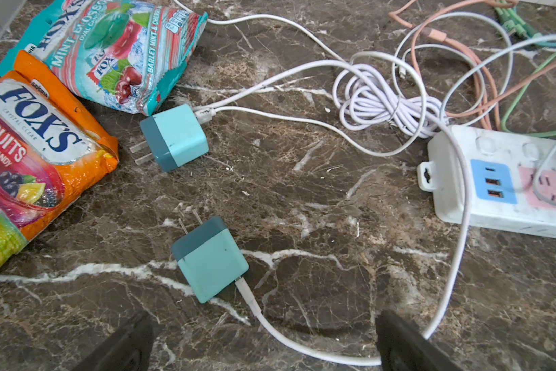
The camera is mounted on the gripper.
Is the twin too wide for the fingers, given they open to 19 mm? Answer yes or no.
yes

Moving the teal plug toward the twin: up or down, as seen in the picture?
up

